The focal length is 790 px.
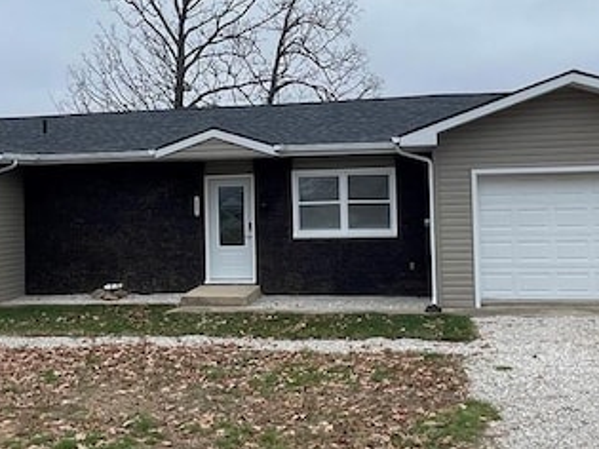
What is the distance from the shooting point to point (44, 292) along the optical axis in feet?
49.7

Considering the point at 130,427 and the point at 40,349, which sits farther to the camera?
the point at 40,349

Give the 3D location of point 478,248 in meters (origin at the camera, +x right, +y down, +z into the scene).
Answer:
(2.76, 0.36, 12.53)

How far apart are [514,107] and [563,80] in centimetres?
81

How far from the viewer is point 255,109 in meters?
17.1

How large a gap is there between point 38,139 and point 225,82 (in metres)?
16.1

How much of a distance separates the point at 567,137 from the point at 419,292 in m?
3.69

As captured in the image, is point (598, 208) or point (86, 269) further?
point (86, 269)

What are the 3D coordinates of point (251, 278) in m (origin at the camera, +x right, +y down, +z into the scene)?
(-0.89, 0.99, 14.60)

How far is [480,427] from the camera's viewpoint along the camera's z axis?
6.26 metres

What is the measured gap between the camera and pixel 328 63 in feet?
104

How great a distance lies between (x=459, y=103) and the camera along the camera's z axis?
1629 cm

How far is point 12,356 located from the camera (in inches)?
373

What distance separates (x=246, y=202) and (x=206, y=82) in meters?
17.6

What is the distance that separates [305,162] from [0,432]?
880 cm

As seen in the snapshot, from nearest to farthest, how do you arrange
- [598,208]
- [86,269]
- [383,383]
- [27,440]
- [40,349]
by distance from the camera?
1. [27,440]
2. [383,383]
3. [40,349]
4. [598,208]
5. [86,269]

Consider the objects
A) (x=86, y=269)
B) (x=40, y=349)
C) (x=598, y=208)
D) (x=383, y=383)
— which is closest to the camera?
(x=383, y=383)

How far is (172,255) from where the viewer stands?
14.8 metres

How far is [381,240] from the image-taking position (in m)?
14.1

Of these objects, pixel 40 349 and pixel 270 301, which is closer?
pixel 40 349

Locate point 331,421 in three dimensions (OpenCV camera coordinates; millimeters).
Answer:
(250, 1563, 6448)

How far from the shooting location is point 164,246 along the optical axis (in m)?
14.8

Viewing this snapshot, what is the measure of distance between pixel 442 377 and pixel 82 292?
8.94m
